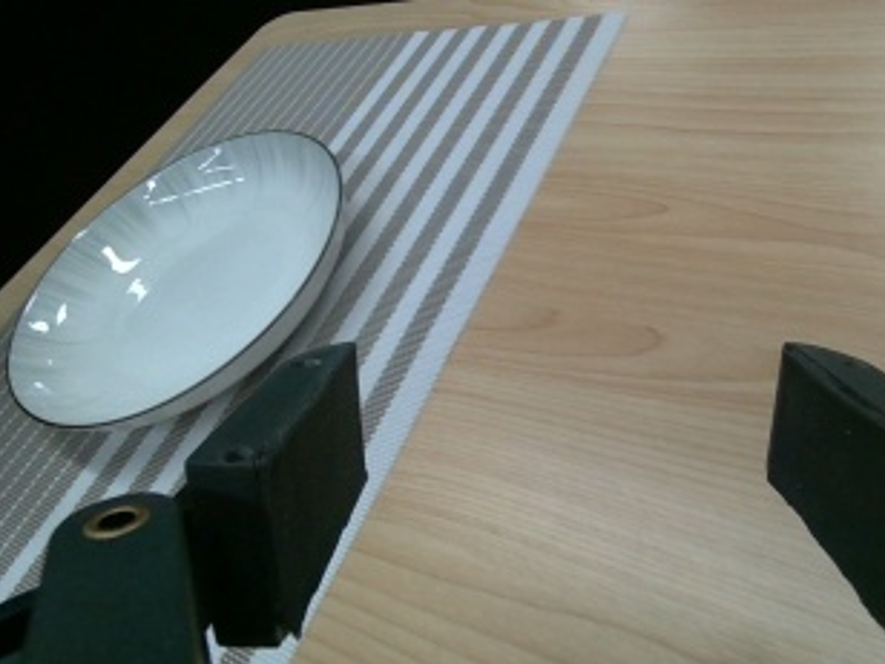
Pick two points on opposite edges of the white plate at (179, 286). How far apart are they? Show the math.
Physical size ≈ 17.2 cm
Opposite edges: (26, 407), (335, 167)
Apparent size = √((335 − 26)² + (407 − 167)²) = 391 px
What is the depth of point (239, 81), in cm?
46.5
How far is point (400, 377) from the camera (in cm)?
24.9
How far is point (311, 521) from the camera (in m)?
0.080
